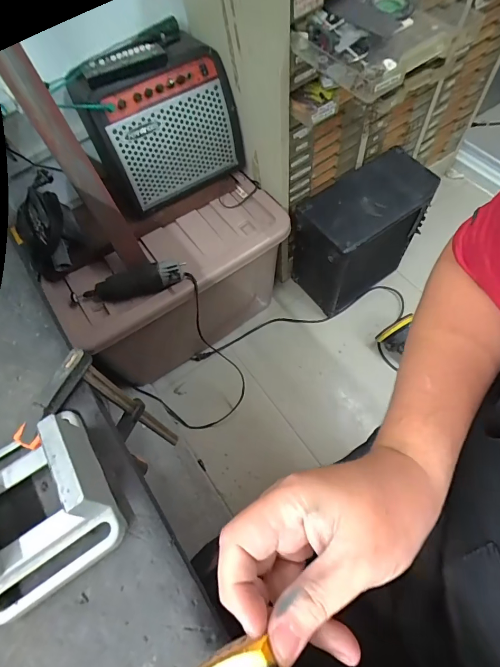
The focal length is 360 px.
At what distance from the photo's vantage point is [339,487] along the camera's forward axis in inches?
8.62

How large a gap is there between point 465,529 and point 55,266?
843 mm

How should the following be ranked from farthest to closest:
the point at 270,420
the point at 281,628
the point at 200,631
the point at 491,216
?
the point at 270,420
the point at 491,216
the point at 200,631
the point at 281,628

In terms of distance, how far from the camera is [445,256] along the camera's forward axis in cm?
35.7

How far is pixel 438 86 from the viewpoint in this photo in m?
0.915

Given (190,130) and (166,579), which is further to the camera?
(190,130)

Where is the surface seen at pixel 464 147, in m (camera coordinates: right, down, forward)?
(0.758, -0.659, 1.284)

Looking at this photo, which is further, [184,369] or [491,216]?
[184,369]

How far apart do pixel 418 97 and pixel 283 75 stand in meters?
0.455

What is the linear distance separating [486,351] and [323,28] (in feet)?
2.019

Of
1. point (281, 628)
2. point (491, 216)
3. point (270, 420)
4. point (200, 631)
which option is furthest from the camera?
point (270, 420)

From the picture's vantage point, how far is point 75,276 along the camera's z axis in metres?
0.850

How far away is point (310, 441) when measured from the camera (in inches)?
39.75

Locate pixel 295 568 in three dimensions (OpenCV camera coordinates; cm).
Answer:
(2.9, 14.9, 22.9)

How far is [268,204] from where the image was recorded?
3.027ft

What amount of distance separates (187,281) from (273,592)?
67.1 centimetres

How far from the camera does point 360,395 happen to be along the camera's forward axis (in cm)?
103.9

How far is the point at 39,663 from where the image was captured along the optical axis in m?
0.229

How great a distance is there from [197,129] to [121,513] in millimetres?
818

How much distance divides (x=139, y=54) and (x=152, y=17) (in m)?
0.248

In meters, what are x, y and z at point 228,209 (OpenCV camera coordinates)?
(-0.054, -0.316, 0.923)

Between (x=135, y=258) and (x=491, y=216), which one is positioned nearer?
(x=491, y=216)

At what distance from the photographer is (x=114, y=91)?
0.738 metres
